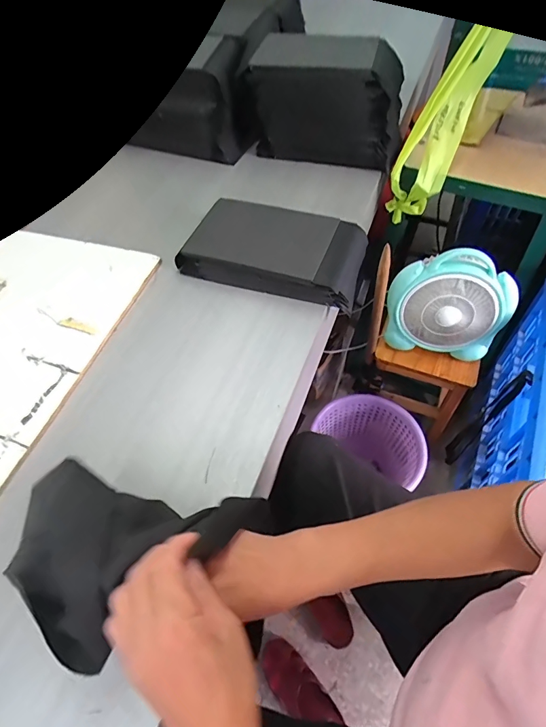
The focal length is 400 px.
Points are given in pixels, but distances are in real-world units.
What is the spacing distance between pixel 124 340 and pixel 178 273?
0.151m

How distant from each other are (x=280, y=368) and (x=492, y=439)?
62.4 cm

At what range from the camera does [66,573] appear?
31.0 centimetres

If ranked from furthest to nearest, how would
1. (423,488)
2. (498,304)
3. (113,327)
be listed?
1. (423,488)
2. (498,304)
3. (113,327)

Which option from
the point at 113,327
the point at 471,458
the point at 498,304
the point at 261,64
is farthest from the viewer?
the point at 471,458

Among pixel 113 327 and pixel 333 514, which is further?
pixel 113 327

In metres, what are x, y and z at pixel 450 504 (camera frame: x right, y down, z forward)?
(0.162, 0.128, 0.368)

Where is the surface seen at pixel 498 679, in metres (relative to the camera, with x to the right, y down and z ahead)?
(0.149, 0.209, 0.268)

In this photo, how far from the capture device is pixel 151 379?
0.565 m

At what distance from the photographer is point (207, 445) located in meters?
0.497

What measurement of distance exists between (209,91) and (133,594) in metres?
0.813

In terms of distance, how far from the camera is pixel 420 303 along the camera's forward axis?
2.807ft

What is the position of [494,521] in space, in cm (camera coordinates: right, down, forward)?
(19.8, 14.2, 36.3)

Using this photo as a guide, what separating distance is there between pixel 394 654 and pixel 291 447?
0.921 ft

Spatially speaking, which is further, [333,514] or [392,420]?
[392,420]

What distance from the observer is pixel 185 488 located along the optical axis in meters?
0.459

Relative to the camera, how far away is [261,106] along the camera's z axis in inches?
30.67

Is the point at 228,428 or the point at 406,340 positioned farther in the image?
the point at 406,340

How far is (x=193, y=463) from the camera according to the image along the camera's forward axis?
0.481 metres

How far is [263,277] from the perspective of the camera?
24.23 inches

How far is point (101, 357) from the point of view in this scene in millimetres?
573

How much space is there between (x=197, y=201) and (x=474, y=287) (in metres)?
0.615

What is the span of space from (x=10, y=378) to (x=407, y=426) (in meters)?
0.827
